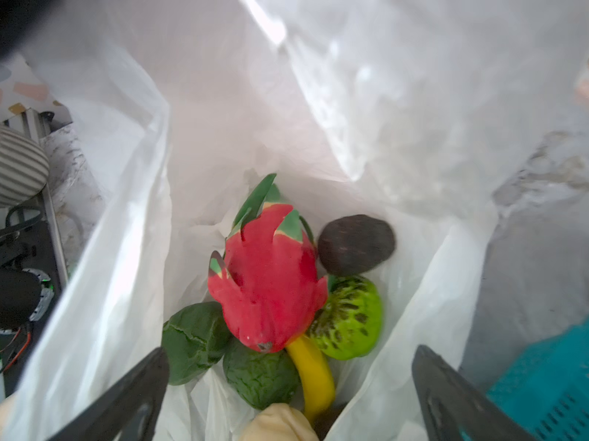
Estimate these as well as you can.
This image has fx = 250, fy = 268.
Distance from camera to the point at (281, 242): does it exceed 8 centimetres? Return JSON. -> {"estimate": true}
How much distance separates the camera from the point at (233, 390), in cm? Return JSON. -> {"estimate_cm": 24.0}
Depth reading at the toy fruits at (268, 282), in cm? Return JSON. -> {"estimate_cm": 18.0}
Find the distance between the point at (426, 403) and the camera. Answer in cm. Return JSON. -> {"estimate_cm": 8.5}
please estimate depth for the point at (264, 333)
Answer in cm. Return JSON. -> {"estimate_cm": 16.6}
